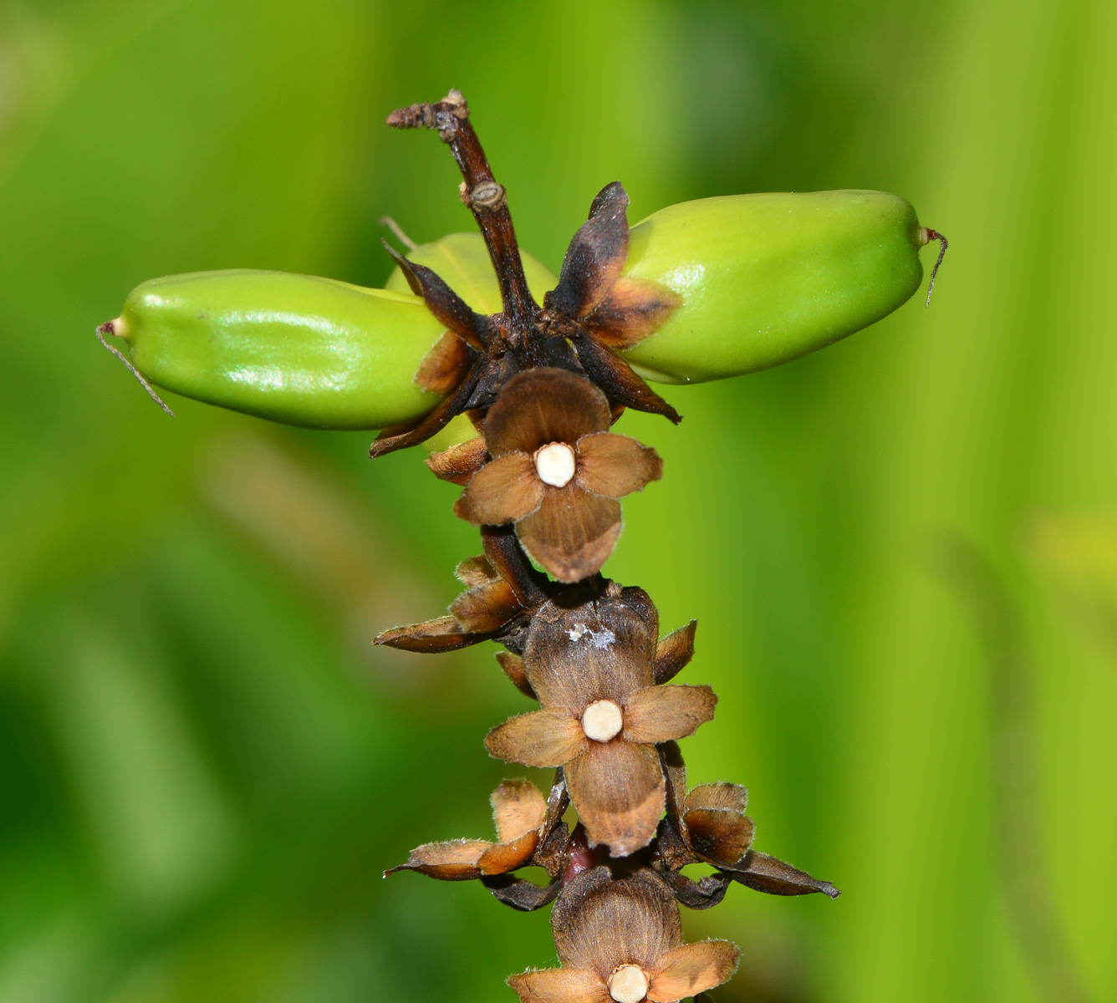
Prompt: Set the gripper width for the flower stalk: how wide is it? Tell me briefly.
Response: 23 millimetres or so.

Prompt: What's the minimum gripper opening that fits around the brown dried flower near (604, 710)? Answer in a sentence.
Response: It measures about 17 millimetres.

Prompt: How wide is the green seed pod near (283, 348) where the fingers would close on it? Tell me briefly.
Response: Approximately 11 millimetres.

Prompt: Roughly how far is the brown dried flower near (604, 710) from the green seed pod near (283, 348) in the actual scene? Tell me briefly.
Response: Just about 36 millimetres.

Prompt: Measure the flower stalk near (572, 613) to the woody brown stem near (477, 193), straight line. Tell me briefly.
Response: Best guess: 32 millimetres.

